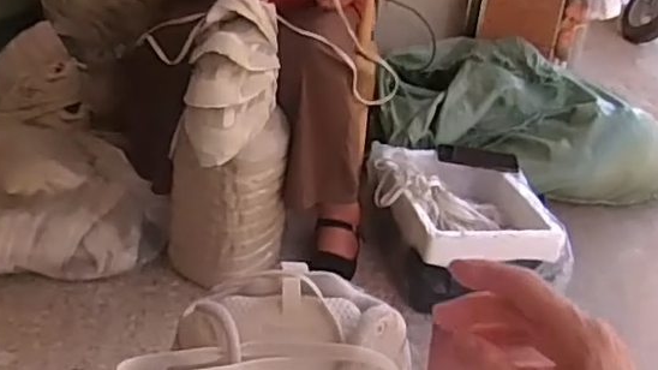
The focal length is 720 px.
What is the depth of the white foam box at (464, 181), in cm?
142.2
